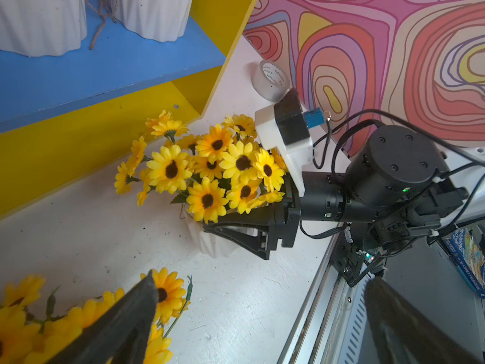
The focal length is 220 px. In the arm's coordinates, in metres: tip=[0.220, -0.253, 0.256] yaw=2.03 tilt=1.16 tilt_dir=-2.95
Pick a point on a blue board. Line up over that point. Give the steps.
Blue board: pixel (9, 90)
Going straight down, the gripper lands at: (159, 316)
Error right in the picture ~ -0.170 m
Error up in the picture ~ 0.131 m
Picture right, in the arm's axes = (cos(yaw), sin(yaw)) = (cos(2.03), sin(2.03)) = (-0.443, 0.896)
Picture up, in the arm's axes = (-sin(yaw), cos(yaw)) = (-0.896, -0.443)
Move = error right * picture right + error up * picture up = -0.170 * (-0.443, 0.896) + 0.131 * (-0.896, -0.443) = (-0.042, -0.210) m
Goal = tip + move = (0.220, -0.253) + (-0.042, -0.210) = (0.178, -0.463) m
Length of the move = sqrt((-0.042)**2 + (-0.210)**2) = 0.214 m
Lined up already (within 0.02 m)? 0.214 >= 0.02, so no
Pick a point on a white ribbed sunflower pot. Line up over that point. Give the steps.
White ribbed sunflower pot: pixel (149, 0)
Going straight down, the gripper lands at: (159, 316)
Error right in the picture ~ -0.108 m
Error up in the picture ~ 0.259 m
Picture right, in the arm's axes = (cos(yaw), sin(yaw)) = (cos(2.03), sin(2.03)) = (-0.443, 0.896)
Picture up, in the arm's axes = (-sin(yaw), cos(yaw)) = (-0.896, -0.443)
Move = error right * picture right + error up * picture up = -0.108 * (-0.443, 0.896) + 0.259 * (-0.896, -0.443) = (-0.184, -0.212) m
Goal = tip + move = (0.220, -0.253) + (-0.184, -0.212) = (0.036, -0.465) m
Length of the move = sqrt((-0.184)**2 + (-0.212)**2) = 0.281 m
Lined up already (within 0.02 m)? 0.281 >= 0.02, so no
